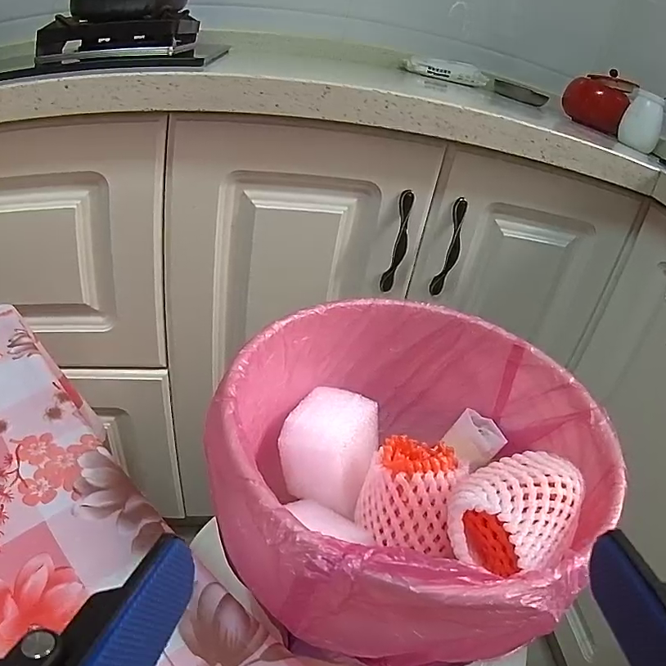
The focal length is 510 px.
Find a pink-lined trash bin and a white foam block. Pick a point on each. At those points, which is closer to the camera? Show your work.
Pink-lined trash bin: pixel (392, 613), depth: about 19.7 cm
White foam block: pixel (328, 443), depth: about 33.5 cm
Depths: 19.7 < 33.5
Answer: pink-lined trash bin
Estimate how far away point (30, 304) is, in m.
0.491
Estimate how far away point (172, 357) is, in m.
0.597
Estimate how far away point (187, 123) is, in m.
0.412
